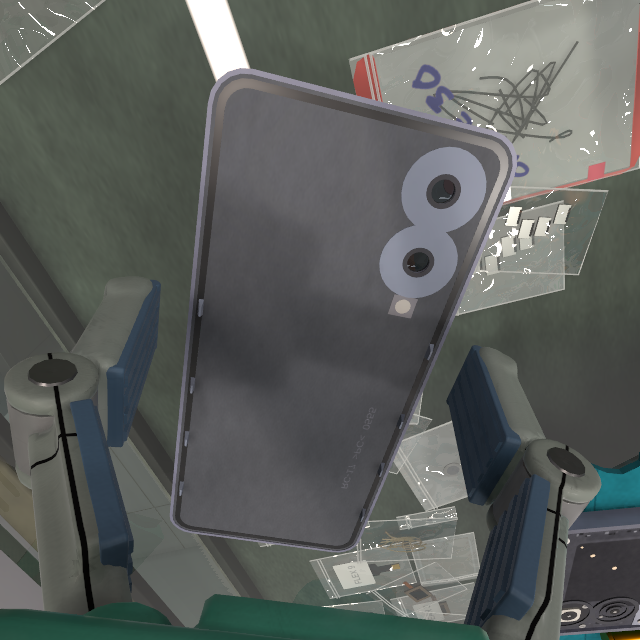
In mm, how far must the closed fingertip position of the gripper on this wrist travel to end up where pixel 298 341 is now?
8

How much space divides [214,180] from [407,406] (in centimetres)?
9.1

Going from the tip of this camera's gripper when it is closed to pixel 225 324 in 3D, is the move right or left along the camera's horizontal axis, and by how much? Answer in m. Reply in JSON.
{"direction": "left", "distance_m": 0.026}

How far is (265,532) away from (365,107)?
0.156 meters

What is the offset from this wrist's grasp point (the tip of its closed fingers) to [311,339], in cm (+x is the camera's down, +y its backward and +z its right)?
(-0.5, -0.5, -0.1)

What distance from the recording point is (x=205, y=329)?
12.9cm

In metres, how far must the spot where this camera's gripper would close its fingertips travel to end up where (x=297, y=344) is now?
0.008

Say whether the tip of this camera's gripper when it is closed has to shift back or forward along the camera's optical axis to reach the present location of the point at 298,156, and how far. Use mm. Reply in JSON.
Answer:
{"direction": "back", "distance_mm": 20}

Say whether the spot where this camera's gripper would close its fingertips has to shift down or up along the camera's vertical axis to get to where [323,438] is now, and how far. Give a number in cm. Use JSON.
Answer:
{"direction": "down", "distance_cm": 3.0}

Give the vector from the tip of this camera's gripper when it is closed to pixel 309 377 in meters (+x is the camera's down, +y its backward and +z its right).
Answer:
(0.007, -0.012, -0.002)

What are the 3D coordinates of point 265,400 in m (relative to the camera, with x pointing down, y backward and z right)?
(0.026, -0.142, -0.018)

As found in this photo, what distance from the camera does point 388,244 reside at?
4.60 inches

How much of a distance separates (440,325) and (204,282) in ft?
0.227

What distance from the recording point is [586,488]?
87 mm

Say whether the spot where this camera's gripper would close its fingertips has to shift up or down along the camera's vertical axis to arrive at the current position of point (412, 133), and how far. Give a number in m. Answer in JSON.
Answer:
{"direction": "up", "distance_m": 0.055}

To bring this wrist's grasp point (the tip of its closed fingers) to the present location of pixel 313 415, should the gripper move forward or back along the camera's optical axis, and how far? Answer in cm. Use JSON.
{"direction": "forward", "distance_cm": 1.9}

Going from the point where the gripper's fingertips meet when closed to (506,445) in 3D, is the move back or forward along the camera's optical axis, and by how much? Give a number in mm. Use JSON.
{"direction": "back", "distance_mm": 29}

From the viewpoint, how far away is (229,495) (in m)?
0.164

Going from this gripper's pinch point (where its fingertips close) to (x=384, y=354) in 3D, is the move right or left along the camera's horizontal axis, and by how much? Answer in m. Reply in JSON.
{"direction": "right", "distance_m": 0.021}

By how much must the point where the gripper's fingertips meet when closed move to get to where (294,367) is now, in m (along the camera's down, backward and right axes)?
(0.004, -0.010, -0.006)
